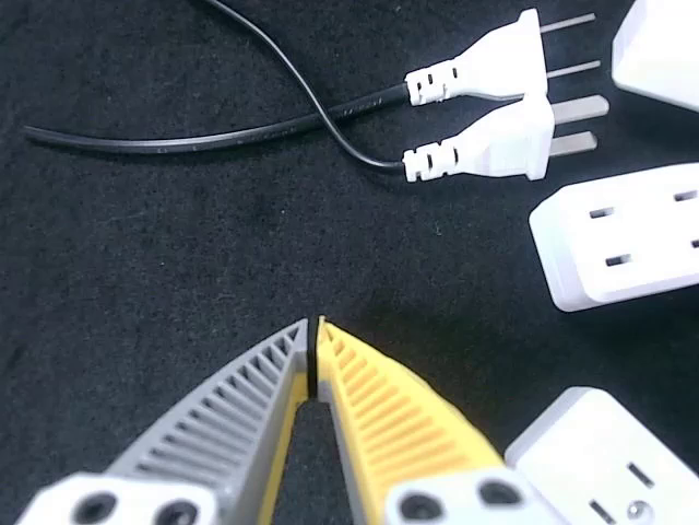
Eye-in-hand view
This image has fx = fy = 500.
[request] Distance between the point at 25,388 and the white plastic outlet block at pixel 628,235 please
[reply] 17.2 centimetres
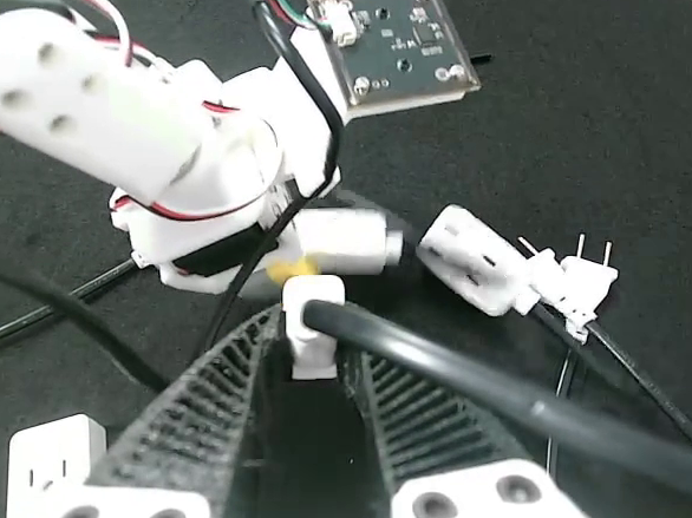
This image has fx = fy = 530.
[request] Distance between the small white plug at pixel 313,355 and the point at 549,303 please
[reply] 14.6 centimetres
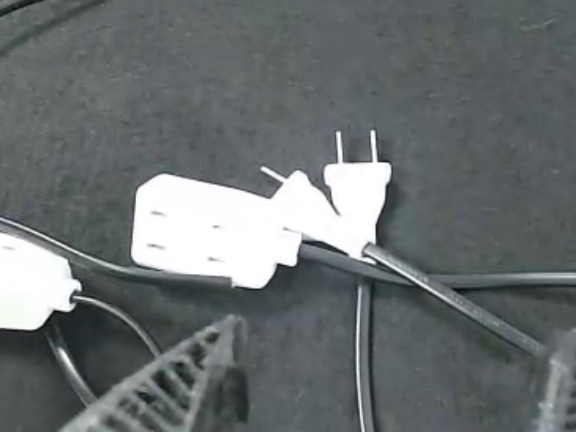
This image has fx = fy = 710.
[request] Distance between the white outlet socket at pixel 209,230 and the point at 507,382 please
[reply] 10.8 centimetres
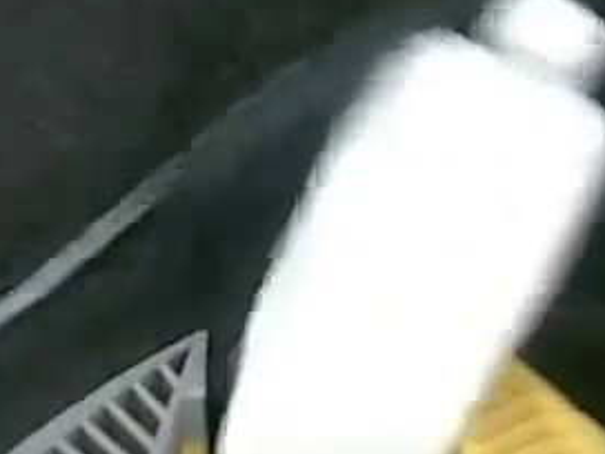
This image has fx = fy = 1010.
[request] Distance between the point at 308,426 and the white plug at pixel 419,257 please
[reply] 2.1 centimetres
